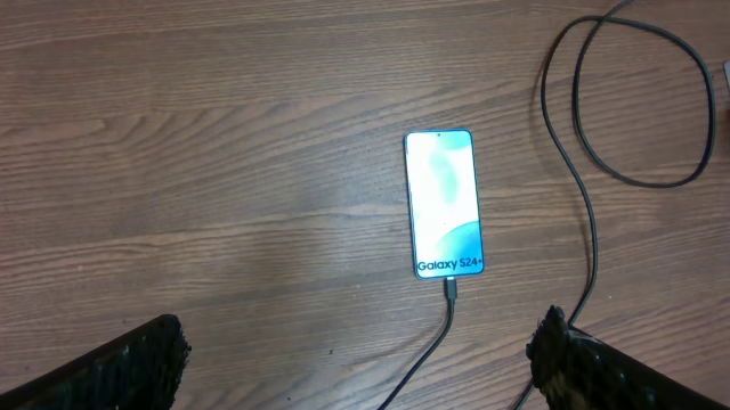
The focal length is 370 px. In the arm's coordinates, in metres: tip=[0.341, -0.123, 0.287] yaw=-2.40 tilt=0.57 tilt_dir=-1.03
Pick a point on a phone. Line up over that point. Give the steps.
Phone: pixel (439, 149)
Where the gripper would land: (328, 267)
Gap right in the picture ≈ 0.116 m
Gap up in the picture ≈ 0.127 m
Picture right, in the arm's axes = (cos(yaw), sin(yaw)) = (cos(-2.40), sin(-2.40)) = (-0.737, -0.675)
Picture up, in the arm's axes = (-sin(yaw), cos(yaw)) = (0.675, -0.737)
Move = gap right × picture right + gap up × picture up = 0.116 × (-0.737, -0.675) + 0.127 × (0.675, -0.737) = (0.000, -0.172) m
Goal = tip + move = (0.341, -0.123) + (0.000, -0.172) = (0.341, -0.295) m
Length of the move = √(0.000² + (-0.172)²) = 0.172 m
Lined up already (within 0.02 m)? 0.172 ≥ 0.02, so no
